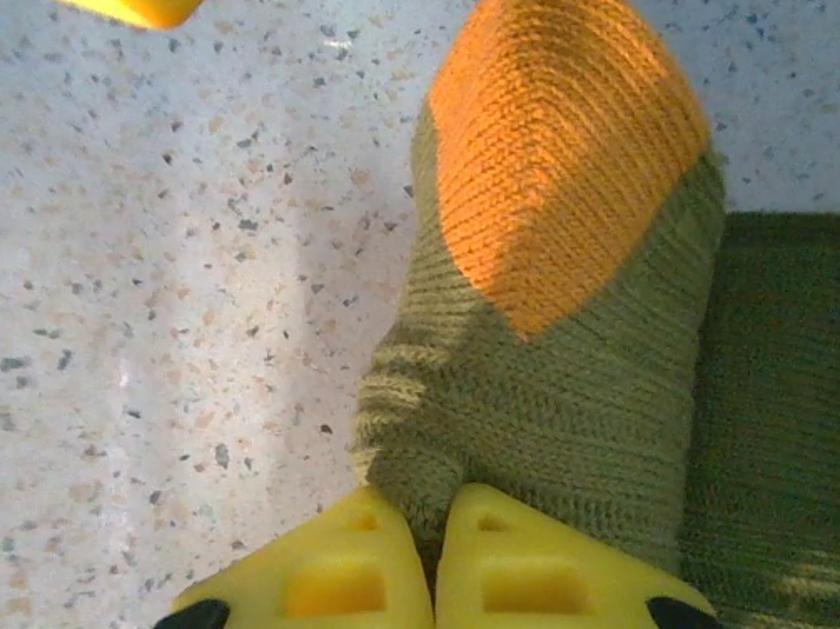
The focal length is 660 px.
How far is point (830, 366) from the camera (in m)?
0.118
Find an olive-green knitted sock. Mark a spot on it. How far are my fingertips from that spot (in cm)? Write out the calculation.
Where the fingertips would meet: pixel (436, 528), depth ~ 9.3 cm
Olive-green knitted sock: pixel (533, 371), depth ~ 9.4 cm
Ahead = object depth - fingertip depth = 9.4 - 9.3 = 0.1 cm
Right of the fingertips ~ 1.4 cm
Down from the fingertips ~ -2.2 cm
Total distance = sqrt(ahead**2 + right**2 + down**2) = sqrt(0.1**2 + 1.4**2 + (-2.2)**2) = 2.6 cm
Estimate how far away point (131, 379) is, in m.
0.128
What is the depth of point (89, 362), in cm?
12.9
